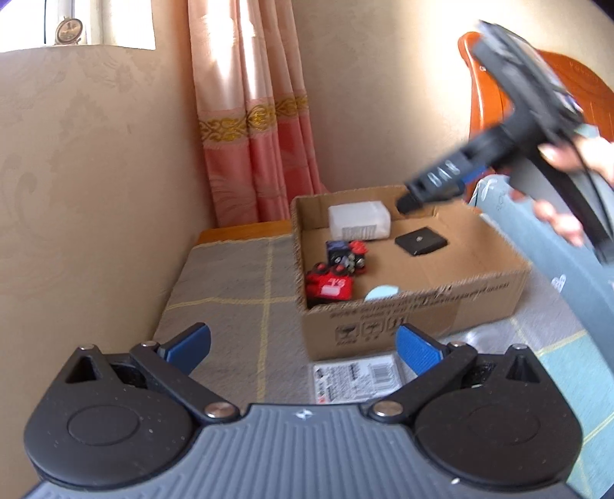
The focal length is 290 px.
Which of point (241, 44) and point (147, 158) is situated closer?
point (147, 158)

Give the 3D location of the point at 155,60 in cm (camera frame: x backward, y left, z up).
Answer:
(-33.6, 24.2, 32.3)

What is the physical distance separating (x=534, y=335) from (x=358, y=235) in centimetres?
28.0

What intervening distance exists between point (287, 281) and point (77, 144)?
1.013 feet

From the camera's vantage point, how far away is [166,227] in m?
0.403

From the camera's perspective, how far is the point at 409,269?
0.355 m

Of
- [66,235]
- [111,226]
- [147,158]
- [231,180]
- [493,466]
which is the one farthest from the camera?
[231,180]

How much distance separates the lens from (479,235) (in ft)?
1.106

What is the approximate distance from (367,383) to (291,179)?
633 millimetres

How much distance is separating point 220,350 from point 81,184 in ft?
0.759

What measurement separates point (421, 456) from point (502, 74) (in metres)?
0.221

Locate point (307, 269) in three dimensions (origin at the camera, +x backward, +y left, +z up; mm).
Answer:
(-375, -4, -15)

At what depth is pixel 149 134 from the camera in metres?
0.351

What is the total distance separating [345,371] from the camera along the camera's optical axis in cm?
25.2

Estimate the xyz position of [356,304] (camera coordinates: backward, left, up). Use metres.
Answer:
(-0.231, -0.043, -0.038)

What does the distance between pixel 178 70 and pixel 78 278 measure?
430 millimetres

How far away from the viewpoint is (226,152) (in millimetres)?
521

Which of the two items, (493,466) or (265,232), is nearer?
(493,466)

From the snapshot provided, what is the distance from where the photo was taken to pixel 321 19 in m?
0.785

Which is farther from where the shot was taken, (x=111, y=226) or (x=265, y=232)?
(x=265, y=232)

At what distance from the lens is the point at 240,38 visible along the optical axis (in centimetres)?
40.1

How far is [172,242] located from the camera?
420 millimetres

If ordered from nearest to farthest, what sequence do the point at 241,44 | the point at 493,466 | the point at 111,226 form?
the point at 493,466 → the point at 111,226 → the point at 241,44
